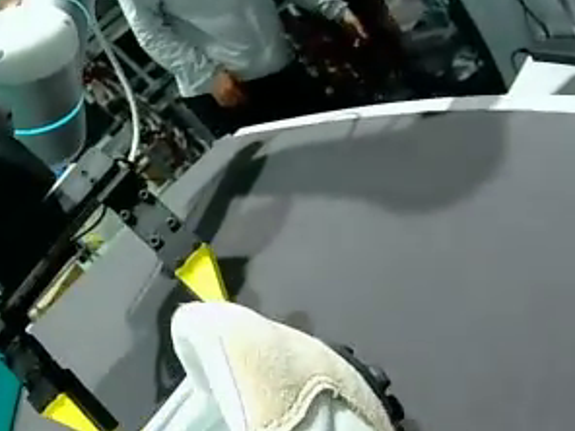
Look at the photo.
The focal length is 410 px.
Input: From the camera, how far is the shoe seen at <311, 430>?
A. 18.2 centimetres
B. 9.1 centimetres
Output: B.
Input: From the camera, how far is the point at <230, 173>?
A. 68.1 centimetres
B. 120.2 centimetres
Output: A.
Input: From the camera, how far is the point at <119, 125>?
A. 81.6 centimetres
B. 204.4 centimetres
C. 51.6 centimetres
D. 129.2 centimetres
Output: B.
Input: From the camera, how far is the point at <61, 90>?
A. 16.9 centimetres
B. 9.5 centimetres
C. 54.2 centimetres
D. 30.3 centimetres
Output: D.
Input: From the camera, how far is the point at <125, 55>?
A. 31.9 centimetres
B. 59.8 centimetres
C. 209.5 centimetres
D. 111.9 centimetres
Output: C.
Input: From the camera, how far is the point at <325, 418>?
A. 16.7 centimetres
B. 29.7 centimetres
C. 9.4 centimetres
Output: C.
